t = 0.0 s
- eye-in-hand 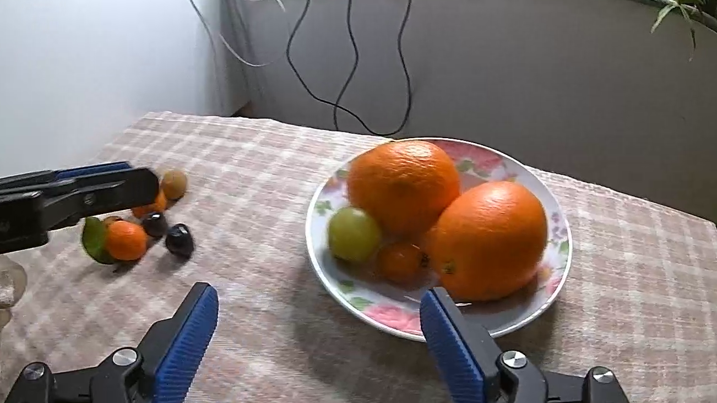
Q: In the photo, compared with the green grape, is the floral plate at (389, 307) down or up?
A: down
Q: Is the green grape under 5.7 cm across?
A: yes
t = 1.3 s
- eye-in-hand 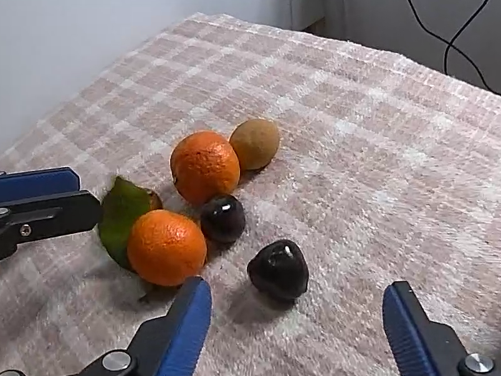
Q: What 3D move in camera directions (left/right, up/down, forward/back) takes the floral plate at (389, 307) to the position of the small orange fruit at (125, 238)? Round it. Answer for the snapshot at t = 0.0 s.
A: 19 cm to the left; 3 cm up; 7 cm forward
